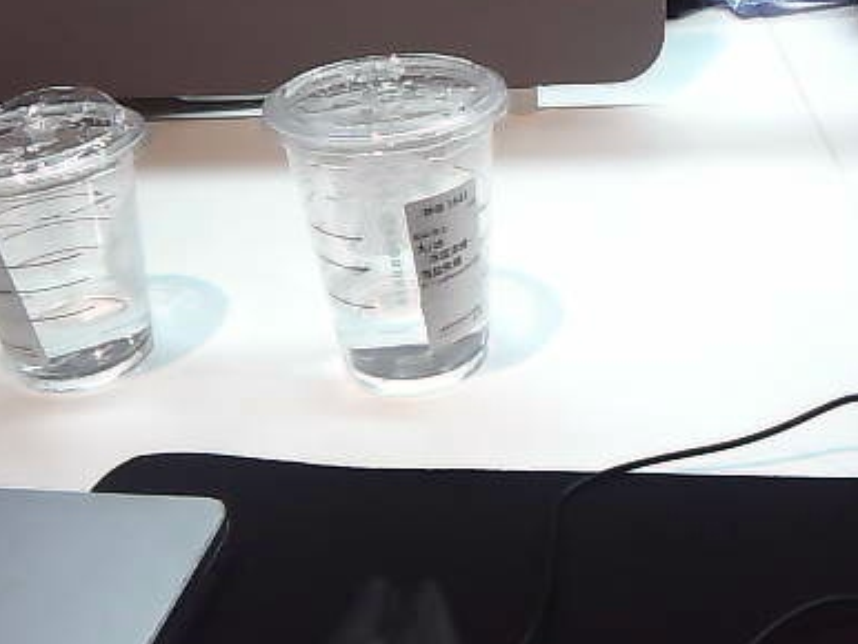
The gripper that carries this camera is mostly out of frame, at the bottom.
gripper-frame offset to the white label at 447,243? left: 0.7in, then down: 5.0in, then forward: 10.7in
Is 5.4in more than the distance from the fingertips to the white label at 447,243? no
